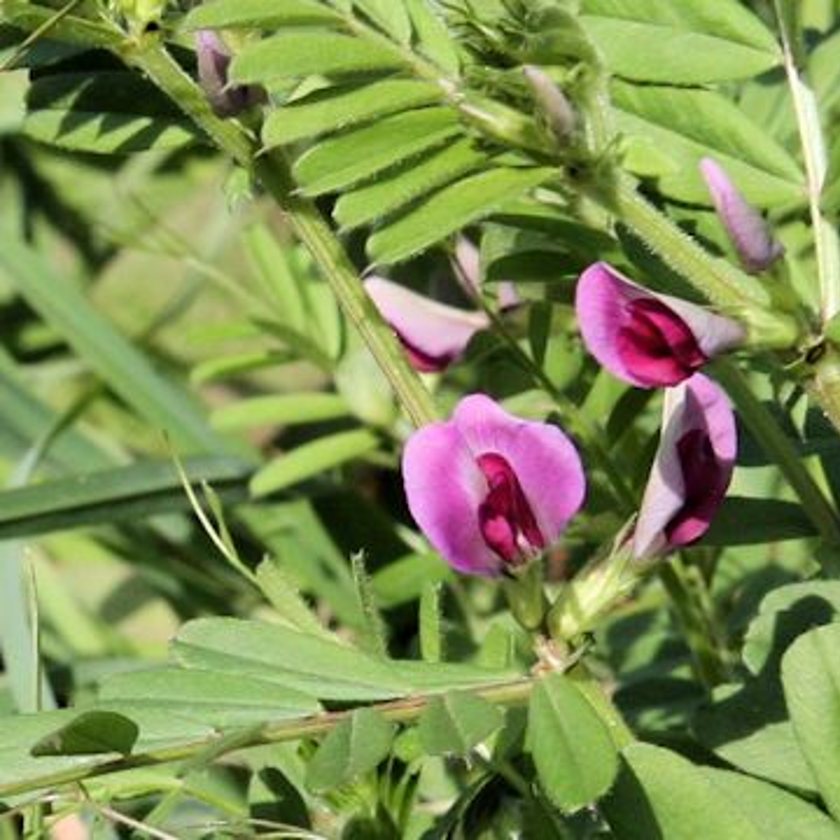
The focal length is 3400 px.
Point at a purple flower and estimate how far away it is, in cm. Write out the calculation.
Pixel: (491, 486)
Opposite edges: (404, 467), (579, 505)
Size in the image = sqrt((579 - 404)^2 + (505 - 467)^2) = 179 px
True size: about 1.4 cm
Depth = focal length * true size / size in the image = 3400 * 1.4 / 179 = 26.6 cm
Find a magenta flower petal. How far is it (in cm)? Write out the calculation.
Pixel: (687, 467)
Opposite edges: (661, 551), (710, 381)
Size in the image = sqrt((710 - 661)^2 + (551 - 381)^2) = 177 px
True size: about 1.4 cm
Depth = focal length * true size / size in the image = 3400 * 1.4 / 177 = 26.9 cm
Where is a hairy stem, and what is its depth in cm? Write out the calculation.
Pixel: (297, 218)
Opposite edges: (148, 36), (437, 418)
Size in the image = sqrt((437 - 148)^2 + (418 - 36)^2) = 479 px
True size: about 4.0 cm
Depth = focal length * true size / size in the image = 3400 * 4.0 / 479 = 28.4 cm
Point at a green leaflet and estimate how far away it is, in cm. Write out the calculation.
Pixel: (313, 663)
Opposite edges: (173, 642), (512, 675)
Size in the image = sqrt((512 - 173)^2 + (675 - 642)^2) = 341 px
True size: about 2.6 cm
Depth = focal length * true size / size in the image = 3400 * 2.6 / 341 = 25.9 cm
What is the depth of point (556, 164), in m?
0.27
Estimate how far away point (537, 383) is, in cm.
34.4
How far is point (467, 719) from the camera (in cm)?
25.0
